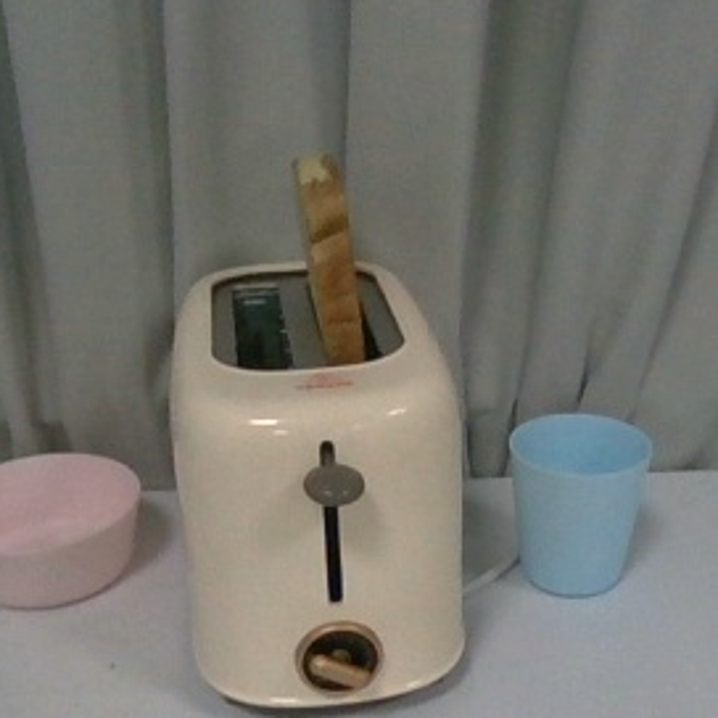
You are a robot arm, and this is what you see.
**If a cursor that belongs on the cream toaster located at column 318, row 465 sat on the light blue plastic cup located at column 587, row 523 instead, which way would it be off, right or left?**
Right.

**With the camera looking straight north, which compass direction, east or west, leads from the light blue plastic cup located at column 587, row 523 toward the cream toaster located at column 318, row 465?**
West.

